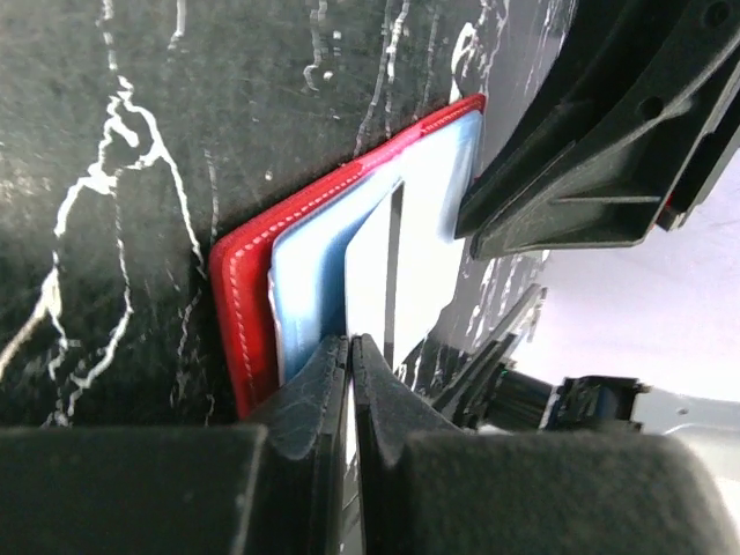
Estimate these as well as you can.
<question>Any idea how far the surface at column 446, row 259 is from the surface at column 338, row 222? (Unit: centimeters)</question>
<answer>roughly 10.7 cm</answer>
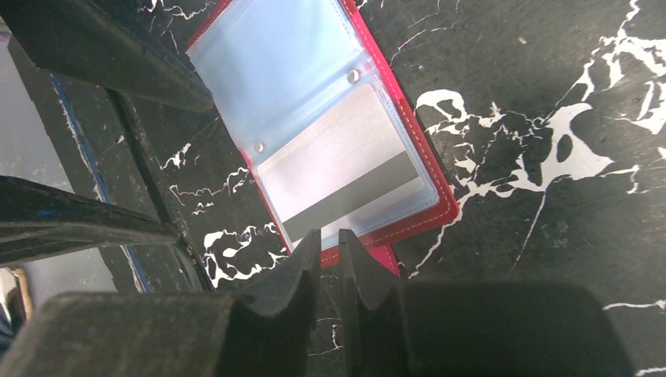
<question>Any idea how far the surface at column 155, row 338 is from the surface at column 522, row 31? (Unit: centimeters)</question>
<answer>roughly 14.7 cm</answer>
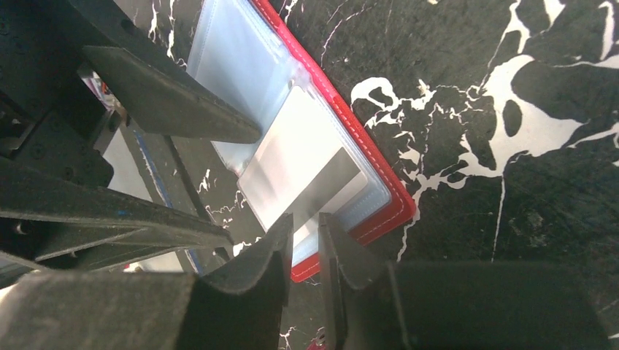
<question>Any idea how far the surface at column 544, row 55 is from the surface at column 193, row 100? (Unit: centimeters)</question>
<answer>roughly 14.3 cm</answer>
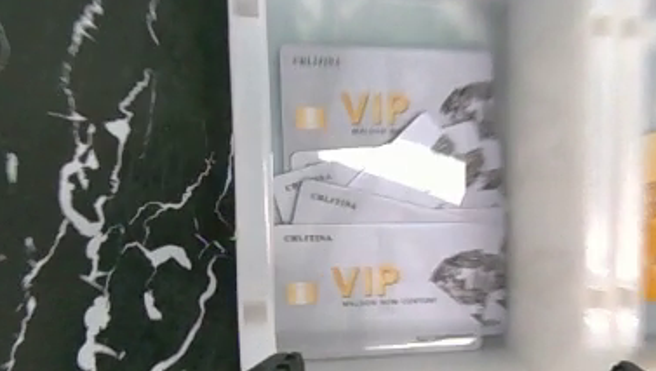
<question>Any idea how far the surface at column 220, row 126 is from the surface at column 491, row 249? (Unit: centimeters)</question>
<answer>roughly 11.8 cm</answer>
